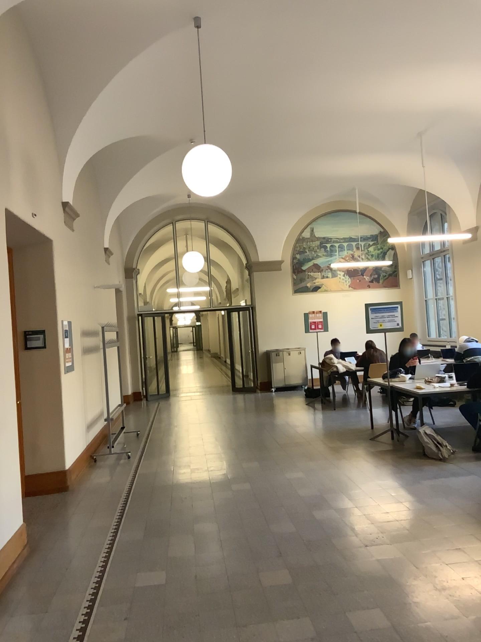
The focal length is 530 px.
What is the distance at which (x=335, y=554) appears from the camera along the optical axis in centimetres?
361

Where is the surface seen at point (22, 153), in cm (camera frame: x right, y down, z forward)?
(-186, -138, 459)

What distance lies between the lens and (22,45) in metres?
4.89

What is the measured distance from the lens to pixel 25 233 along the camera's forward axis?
478cm

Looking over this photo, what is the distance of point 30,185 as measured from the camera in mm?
4750

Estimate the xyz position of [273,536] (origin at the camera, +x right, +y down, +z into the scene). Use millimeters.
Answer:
(251, 1661, 3984)

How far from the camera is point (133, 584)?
3.38 m

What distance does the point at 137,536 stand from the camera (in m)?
4.13

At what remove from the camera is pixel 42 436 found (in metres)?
4.99

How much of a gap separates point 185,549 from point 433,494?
2.26m

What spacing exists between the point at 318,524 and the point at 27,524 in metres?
2.41

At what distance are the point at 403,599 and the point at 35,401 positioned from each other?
3.46m

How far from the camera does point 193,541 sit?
3.99 meters

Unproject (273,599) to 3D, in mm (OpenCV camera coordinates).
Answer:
(195, 1653, 3094)

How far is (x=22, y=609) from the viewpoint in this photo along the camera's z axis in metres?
3.16
